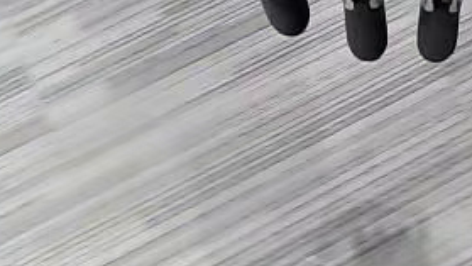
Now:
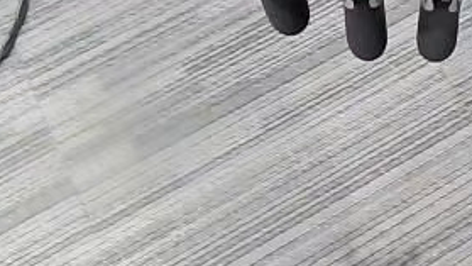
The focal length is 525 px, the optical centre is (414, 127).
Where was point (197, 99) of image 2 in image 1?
[171, 43]
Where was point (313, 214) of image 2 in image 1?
[280, 160]
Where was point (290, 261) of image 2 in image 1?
[254, 204]
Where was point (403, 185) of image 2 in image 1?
[369, 136]
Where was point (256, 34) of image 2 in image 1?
out of view
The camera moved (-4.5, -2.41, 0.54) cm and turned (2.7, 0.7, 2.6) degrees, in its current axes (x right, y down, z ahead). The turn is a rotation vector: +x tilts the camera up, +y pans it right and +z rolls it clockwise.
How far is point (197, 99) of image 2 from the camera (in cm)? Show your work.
Match in image 1: (171, 43)
Lens distortion: small
With the camera's turn undone = (171, 43) rotated by (-2.7, -0.7, -2.6) degrees = (162, 79)
Shift in x = 162 − 197 = -35 px
Pixels from centre = 162 − 414 = -252 px
Depth = (focal length × move right − pixels from centre × move ahead) ÷ shift = (525 × (-4.5) − (-252) × 0.54) ÷ (-35) = (-2362.5 − (-136.08)) ÷ (-35) = -2226.42 ÷ (-35) = 63.6 cm
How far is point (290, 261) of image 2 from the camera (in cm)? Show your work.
Match in image 1: (254, 204)
Lens distortion: small
With the camera's turn undone = (254, 204) rotated by (-2.7, -0.7, -2.6) degrees = (250, 237)
Shift in x = 250 − 290 = -40 px
Pixels from centre = 250 − 414 = -164 px
Depth = (focal length × move right − pixels from centre × move ahead) ÷ shift = (525 × (-4.5) − (-164) × 0.54) ÷ (-40) = (-2362.5 − (-88.56)) ÷ (-40) = -2273.94 ÷ (-40) = 56.8 cm
